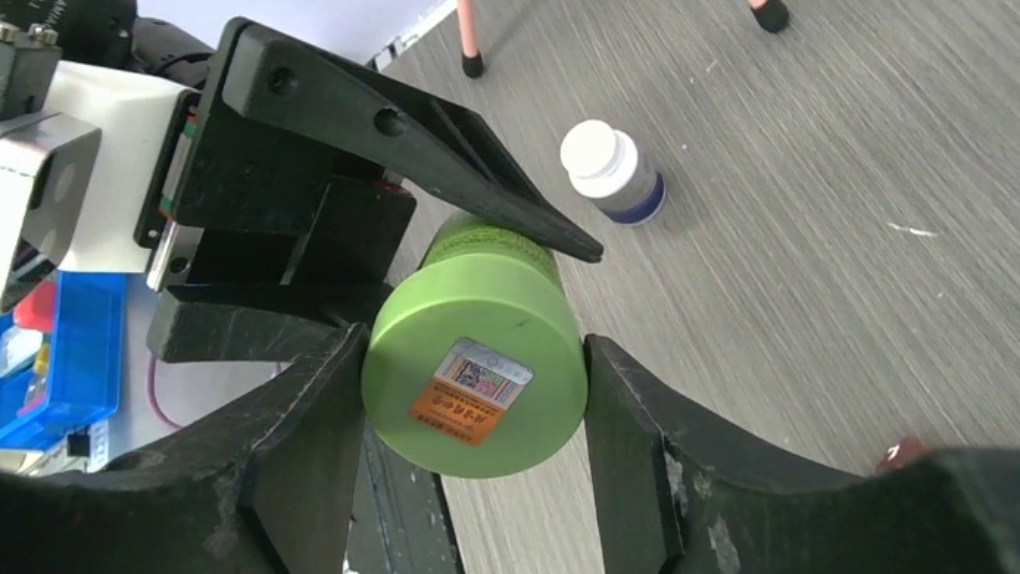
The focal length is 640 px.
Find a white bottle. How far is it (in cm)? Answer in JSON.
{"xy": [614, 178], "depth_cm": 42.3}
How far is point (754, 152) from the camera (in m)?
0.446
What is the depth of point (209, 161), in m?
0.179
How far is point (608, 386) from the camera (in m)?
0.116
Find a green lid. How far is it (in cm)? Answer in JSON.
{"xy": [476, 370], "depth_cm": 13.1}
